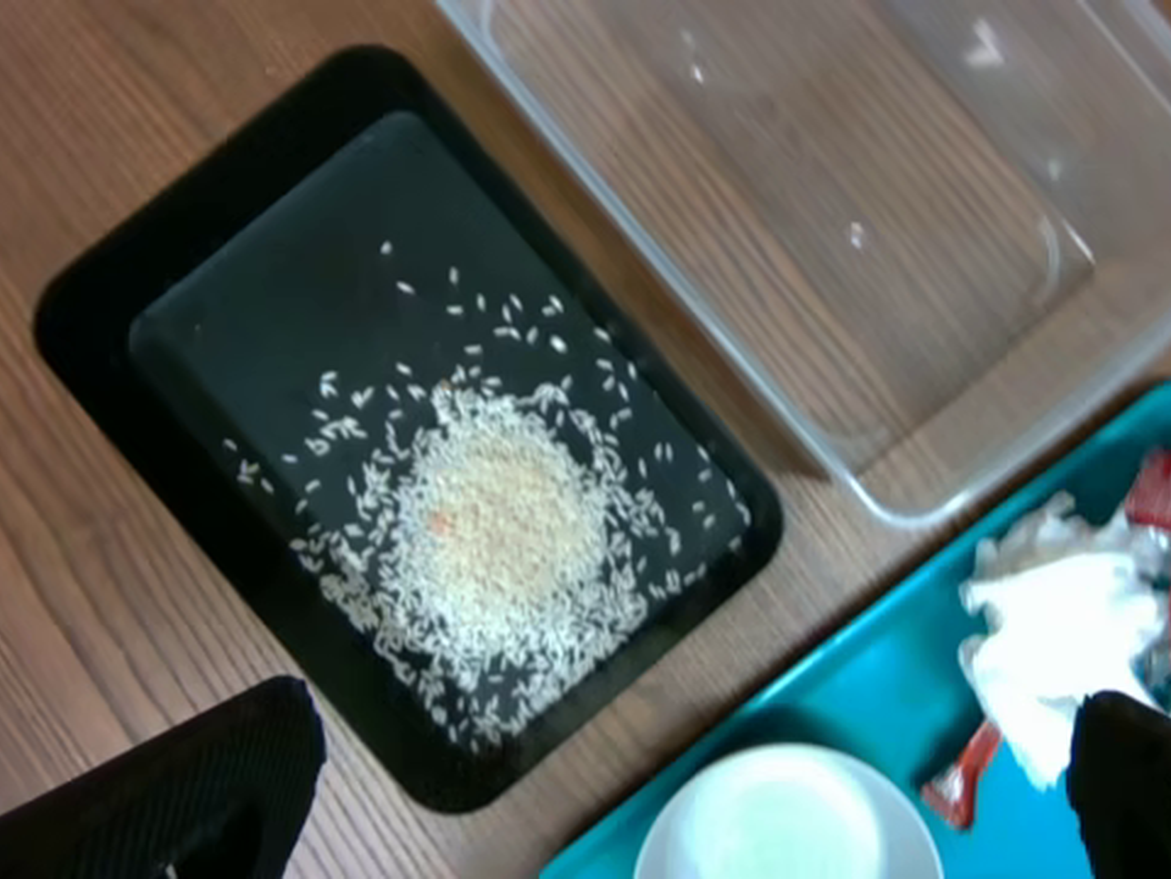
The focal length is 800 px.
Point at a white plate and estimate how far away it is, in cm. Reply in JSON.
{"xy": [784, 814], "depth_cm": 34.2}
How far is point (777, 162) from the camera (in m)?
0.362
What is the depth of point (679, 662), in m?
0.351
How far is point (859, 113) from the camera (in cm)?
36.4
